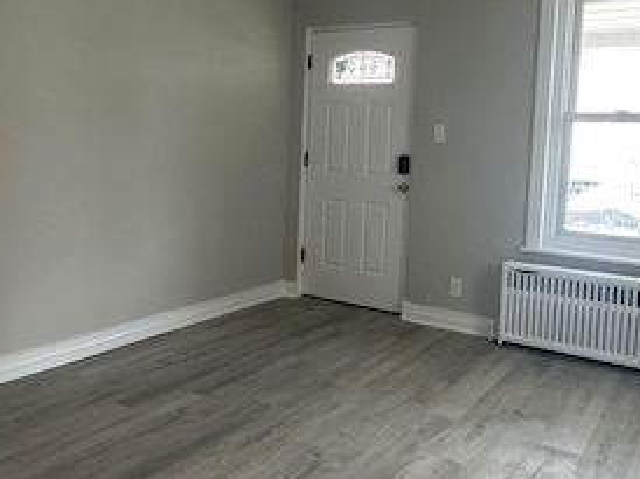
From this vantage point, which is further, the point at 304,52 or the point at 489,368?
the point at 304,52

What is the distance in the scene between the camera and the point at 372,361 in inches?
137

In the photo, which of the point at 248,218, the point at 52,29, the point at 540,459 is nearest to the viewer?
the point at 540,459

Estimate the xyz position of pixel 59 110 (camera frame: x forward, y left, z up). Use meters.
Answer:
(3.22, 1.33, 0.69)

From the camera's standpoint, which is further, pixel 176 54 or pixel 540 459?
pixel 176 54

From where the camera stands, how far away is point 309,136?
15.5 feet

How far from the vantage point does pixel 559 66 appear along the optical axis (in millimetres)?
3494

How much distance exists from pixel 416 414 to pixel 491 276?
140 centimetres

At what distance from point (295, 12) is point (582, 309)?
9.96 feet

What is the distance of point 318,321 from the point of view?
4.24 metres

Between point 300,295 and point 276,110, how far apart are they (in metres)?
1.48

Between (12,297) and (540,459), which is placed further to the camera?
(12,297)

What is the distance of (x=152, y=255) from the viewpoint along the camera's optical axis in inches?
151

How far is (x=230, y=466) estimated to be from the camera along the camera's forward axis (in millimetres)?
2389

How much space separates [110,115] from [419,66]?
2.03 metres

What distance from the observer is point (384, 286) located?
175 inches

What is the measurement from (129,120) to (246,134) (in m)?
1.01

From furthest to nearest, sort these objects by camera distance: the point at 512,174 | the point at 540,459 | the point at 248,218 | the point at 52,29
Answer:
the point at 248,218
the point at 512,174
the point at 52,29
the point at 540,459

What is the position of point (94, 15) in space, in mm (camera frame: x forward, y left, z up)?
(3289, 1197, 1234)

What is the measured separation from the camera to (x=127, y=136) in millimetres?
3576

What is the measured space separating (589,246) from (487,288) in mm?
720

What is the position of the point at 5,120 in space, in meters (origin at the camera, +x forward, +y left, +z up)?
(3.01, 1.49, 0.59)

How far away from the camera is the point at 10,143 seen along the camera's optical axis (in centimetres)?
305
